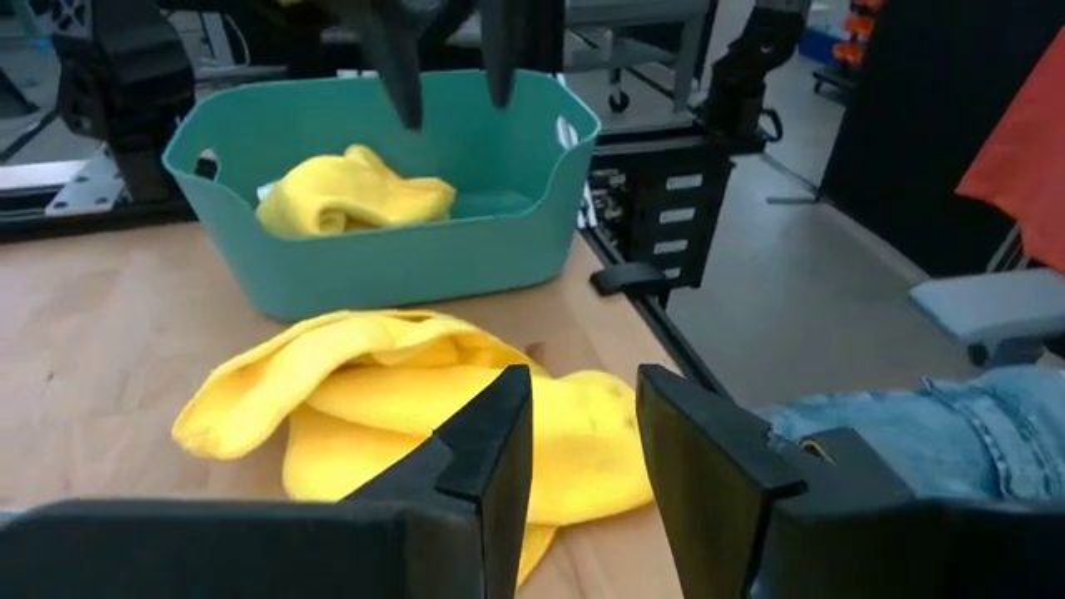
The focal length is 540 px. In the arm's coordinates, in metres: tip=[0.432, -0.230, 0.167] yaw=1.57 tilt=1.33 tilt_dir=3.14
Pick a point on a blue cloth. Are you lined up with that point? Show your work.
Blue cloth: at (967, 438)
Going straight down, the gripper lands: below the picture
Gap right in the picture ≈ 0.243 m
Gap up in the picture ≈ 0.135 m
Picture right, in the arm's axes = (cos(yaw), sin(yaw)) = (cos(1.57), sin(1.57)) = (0.001, 1.000)
Picture up, in the arm's axes = (-sin(yaw), cos(yaw)) = (-1.000, 0.001)
Move = gap right * picture right + gap up * picture up = 0.243 * (0.001, 1.000) + 0.135 * (-1.000, 0.001) = (-0.135, 0.243) m
Target = tip + move = (0.432, -0.230) + (-0.135, 0.243) = (0.297, 0.013) m
Distance to move = sqrt((-0.135)^2 + 0.243^2) = 0.278 m
Lined up (within 0.02 m)? 0.278 >= 0.02, so no
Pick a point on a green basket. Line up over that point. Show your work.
Green basket: at (508, 155)
Going straight down, the gripper lands: below the picture
Gap right in the picture ≈ -0.036 m
Gap up in the picture ≈ 0.411 m
Picture right, in the arm's axes = (cos(yaw), sin(yaw)) = (cos(1.57), sin(1.57)) = (0.001, 1.000)
Picture up, in the arm's axes = (-sin(yaw), cos(yaw)) = (-1.000, 0.001)
Move = gap right * picture right + gap up * picture up = -0.036 * (0.001, 1.000) + 0.411 * (-1.000, 0.001) = (-0.411, -0.036) m
Target = tip + move = (0.432, -0.230) + (-0.411, -0.036) = (0.021, -0.266) m
Distance to move = sqrt((-0.411)^2 + (-0.036)^2) = 0.413 m
Lined up to begin with (within 0.02 m)? 0.413 >= 0.02, so no
